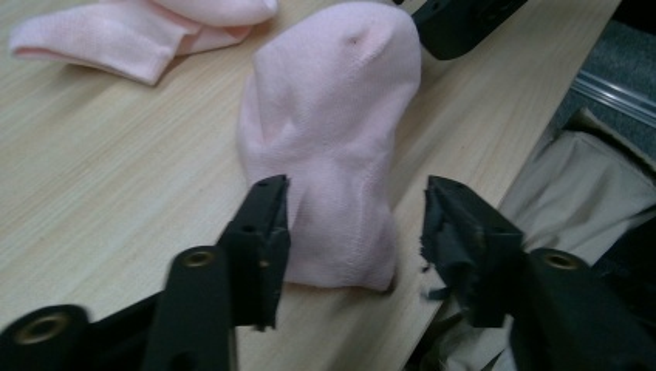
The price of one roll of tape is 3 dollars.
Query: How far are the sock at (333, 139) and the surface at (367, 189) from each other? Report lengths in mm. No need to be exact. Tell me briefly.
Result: I get 20 mm.
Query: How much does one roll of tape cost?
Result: 3 dollars
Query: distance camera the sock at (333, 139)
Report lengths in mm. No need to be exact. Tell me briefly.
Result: It's 113 mm away.
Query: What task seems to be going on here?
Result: A gripper seems to be handling clothing on a table, perhaps to pick it up or fold it.
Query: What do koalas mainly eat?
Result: Koalas mainly eat eucalyptus leaves.
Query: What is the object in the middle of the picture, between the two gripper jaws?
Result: It is a sock.
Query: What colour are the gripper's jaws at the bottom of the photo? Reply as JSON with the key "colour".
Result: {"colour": "black"}
